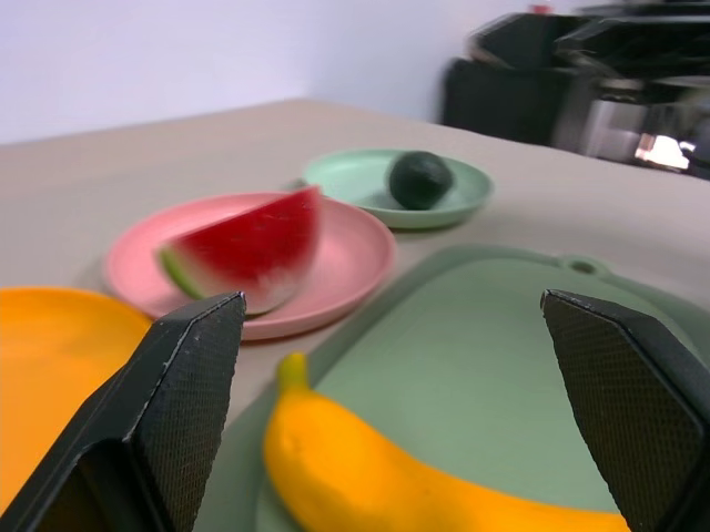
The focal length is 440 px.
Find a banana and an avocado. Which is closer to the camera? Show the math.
Banana: at (338, 476), depth ≈ 13.9 cm
Avocado: at (419, 180), depth ≈ 39.5 cm
Compare the depths: 13.9 < 39.5
Closer to the camera: banana
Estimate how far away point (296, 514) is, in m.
0.14
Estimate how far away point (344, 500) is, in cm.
13.4
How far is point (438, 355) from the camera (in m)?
0.24
